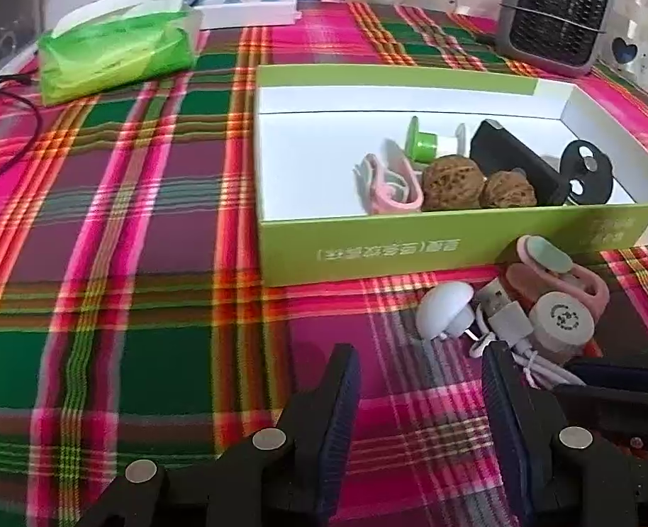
Roughly how far is the spot at (105, 474) from the spot at (305, 310) in the actual scene, in inches? Round it.

4

From the camera, how far is the spot at (271, 415), in inches? Round it.

6

What's the straight distance from the spot at (413, 489) over to the spot at (613, 277), in inches? Round it.

6

